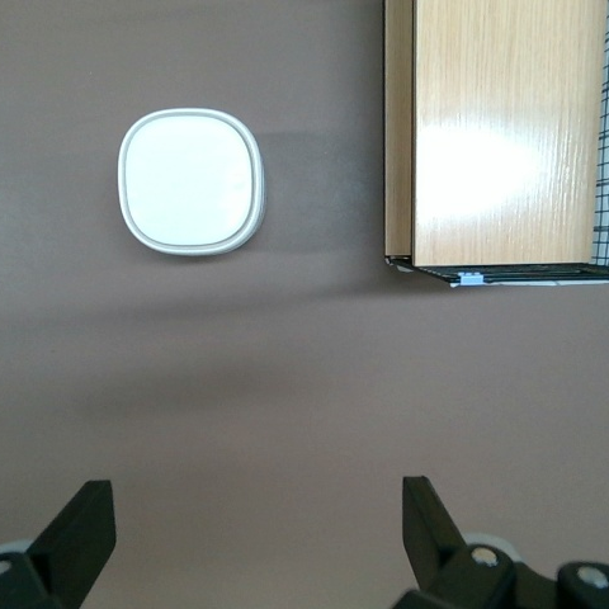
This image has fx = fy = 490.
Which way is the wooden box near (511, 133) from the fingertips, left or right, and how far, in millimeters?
192 millimeters to the right

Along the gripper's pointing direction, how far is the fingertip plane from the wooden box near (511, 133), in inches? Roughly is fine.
11 inches

